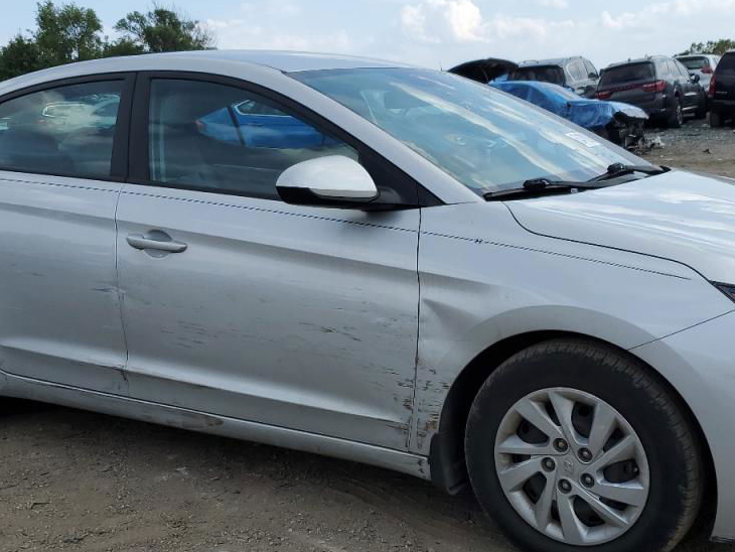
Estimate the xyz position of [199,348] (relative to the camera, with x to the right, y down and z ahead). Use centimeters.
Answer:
(-59, 25, 383)

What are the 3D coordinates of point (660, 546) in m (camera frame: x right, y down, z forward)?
(0.83, 0.76, 3.00)

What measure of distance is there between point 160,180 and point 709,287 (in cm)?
204

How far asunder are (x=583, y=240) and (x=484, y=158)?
2.22ft

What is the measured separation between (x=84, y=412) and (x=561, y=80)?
766 inches

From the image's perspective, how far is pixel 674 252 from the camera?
3.02 m

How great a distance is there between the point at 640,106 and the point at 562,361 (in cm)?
2174

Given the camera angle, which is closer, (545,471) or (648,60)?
(545,471)

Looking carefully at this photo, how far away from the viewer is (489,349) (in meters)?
3.26

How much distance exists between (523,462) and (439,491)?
2.83 feet

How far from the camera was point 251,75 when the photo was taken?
3.95m

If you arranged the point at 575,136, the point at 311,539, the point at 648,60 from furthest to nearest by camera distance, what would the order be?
the point at 648,60 > the point at 575,136 > the point at 311,539

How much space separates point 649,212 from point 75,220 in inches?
83.7

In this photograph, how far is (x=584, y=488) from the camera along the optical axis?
3098 mm

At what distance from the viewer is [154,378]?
13.1ft

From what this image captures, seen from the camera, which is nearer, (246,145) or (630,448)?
(630,448)

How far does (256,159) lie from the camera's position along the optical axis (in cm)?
383

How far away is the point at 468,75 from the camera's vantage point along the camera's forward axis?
70.3ft

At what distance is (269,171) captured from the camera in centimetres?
378

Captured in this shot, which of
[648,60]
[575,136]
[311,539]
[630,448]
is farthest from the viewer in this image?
[648,60]

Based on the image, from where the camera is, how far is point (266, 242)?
365 centimetres

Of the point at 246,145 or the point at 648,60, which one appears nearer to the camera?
the point at 246,145

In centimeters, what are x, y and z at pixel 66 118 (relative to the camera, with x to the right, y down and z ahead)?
(-119, -62, 439)
